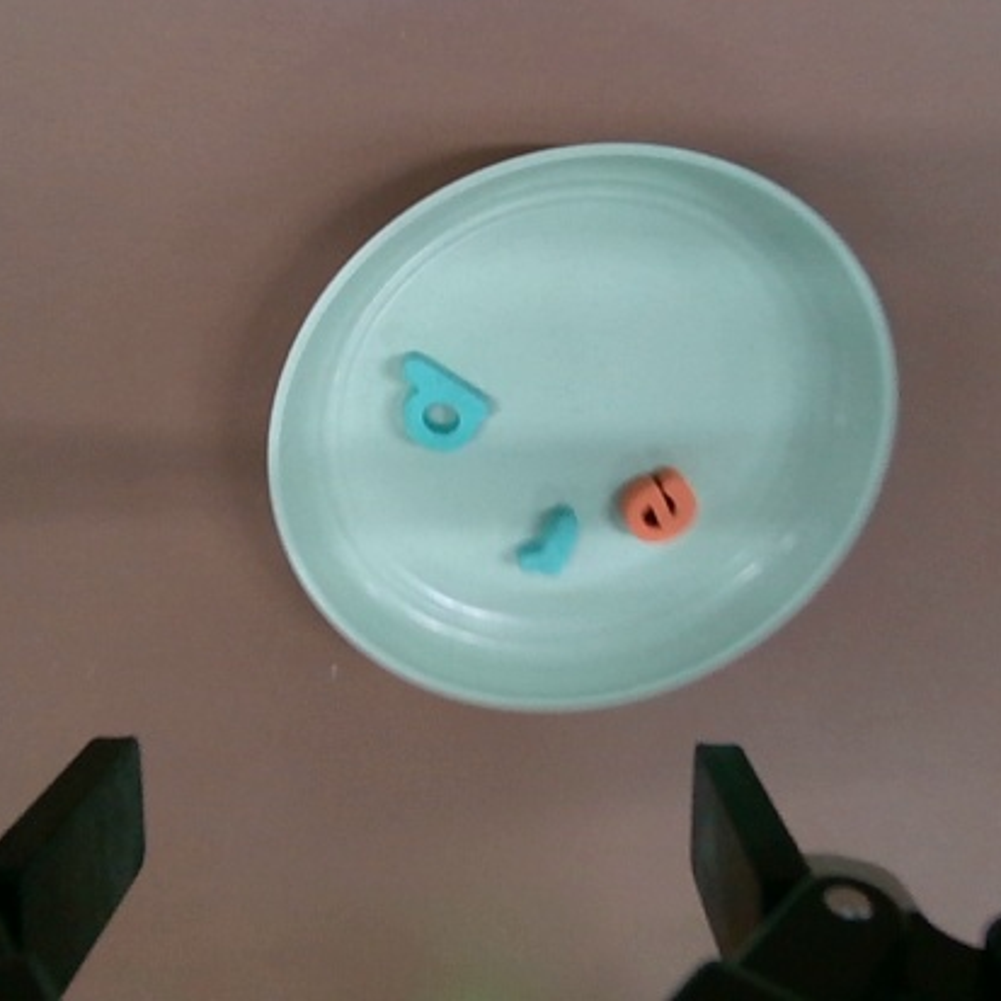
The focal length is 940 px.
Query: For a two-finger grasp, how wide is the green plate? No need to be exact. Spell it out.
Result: one hundred ninety-eight millimetres
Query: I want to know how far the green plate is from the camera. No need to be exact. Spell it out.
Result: three hundred three millimetres
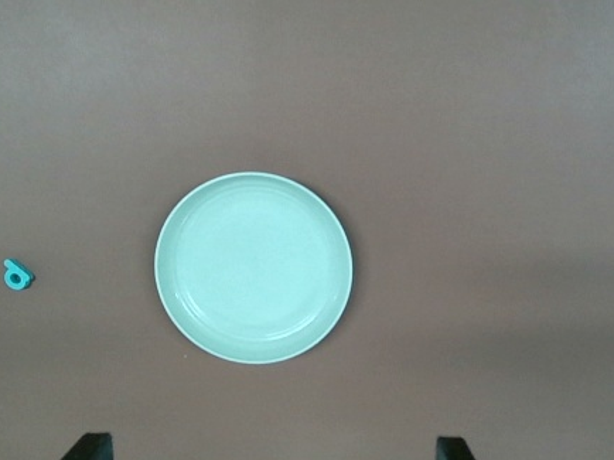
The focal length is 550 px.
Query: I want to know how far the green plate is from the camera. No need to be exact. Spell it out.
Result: five hundred seventy-one millimetres
